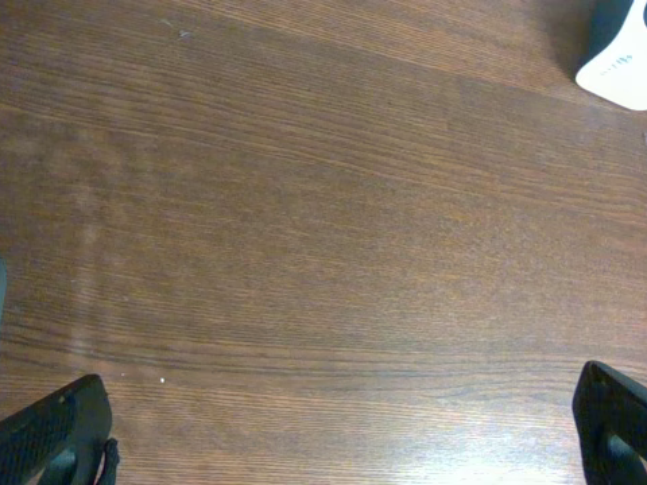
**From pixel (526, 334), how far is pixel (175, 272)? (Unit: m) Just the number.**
0.291

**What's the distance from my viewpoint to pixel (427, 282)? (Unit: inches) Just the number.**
14.0

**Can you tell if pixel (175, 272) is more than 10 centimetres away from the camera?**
Yes

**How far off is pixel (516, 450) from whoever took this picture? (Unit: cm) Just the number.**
35.6

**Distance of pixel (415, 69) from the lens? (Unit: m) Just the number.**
0.376

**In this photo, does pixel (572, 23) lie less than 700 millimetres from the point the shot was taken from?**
Yes

